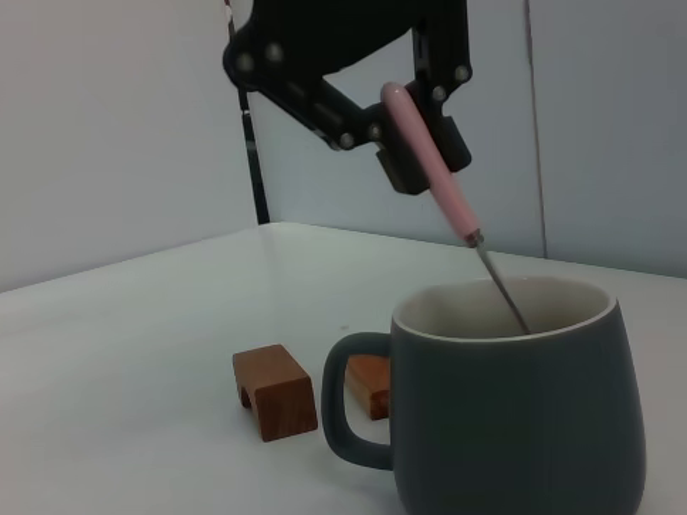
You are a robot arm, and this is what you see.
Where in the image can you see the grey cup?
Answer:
518,443
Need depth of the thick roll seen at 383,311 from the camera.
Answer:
thick roll not visible
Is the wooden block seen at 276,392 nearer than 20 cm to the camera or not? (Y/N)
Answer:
N
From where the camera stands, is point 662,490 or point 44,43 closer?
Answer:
point 662,490
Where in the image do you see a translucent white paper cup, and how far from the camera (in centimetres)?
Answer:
translucent white paper cup not found
